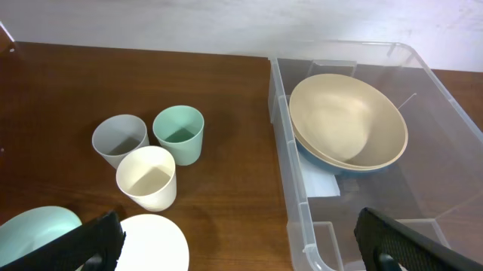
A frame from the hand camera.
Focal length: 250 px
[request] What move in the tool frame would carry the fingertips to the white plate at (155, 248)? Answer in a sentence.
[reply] Shift 0.119 m left, 0.214 m down and 0.161 m forward.
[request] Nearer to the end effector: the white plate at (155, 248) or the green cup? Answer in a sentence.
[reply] I'd say the white plate.
